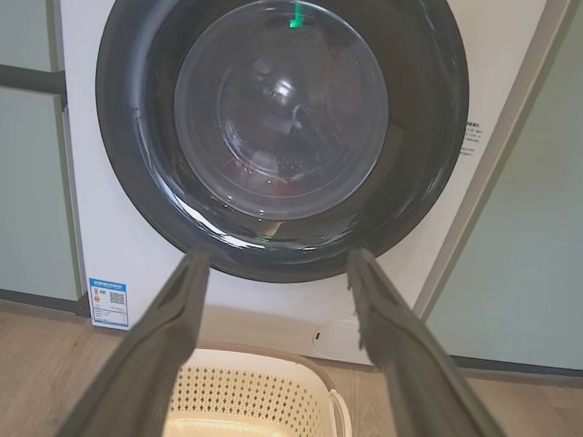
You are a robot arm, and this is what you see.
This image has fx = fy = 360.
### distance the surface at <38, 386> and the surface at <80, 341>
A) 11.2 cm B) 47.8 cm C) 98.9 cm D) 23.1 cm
A) 11.2 cm

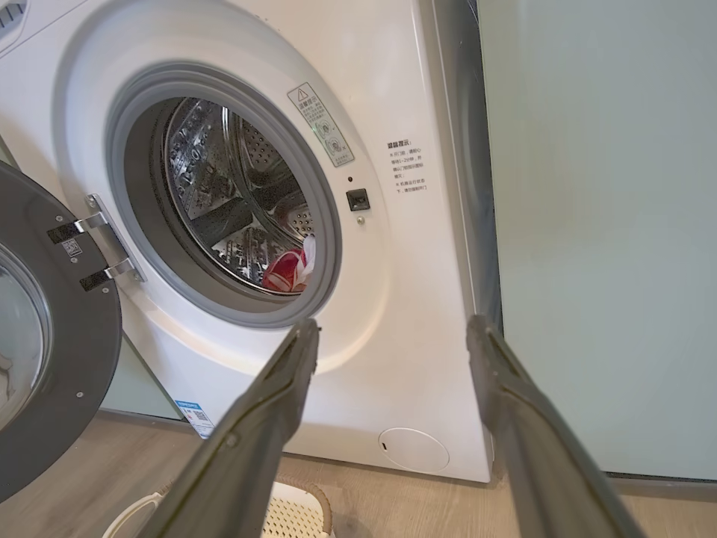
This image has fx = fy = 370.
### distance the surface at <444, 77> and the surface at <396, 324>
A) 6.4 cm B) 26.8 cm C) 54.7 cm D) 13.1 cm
B) 26.8 cm

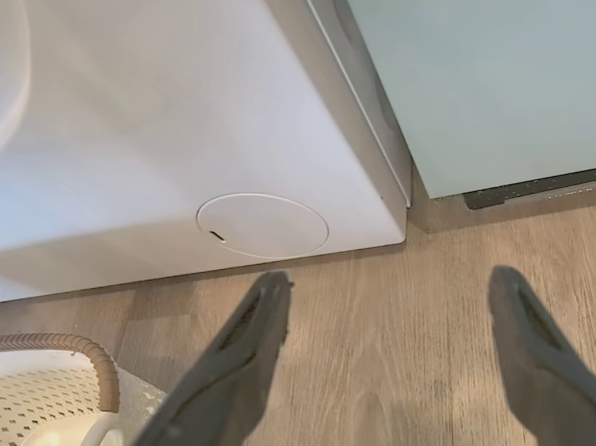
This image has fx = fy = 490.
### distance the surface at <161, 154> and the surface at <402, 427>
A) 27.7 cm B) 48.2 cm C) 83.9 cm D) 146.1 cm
A) 27.7 cm

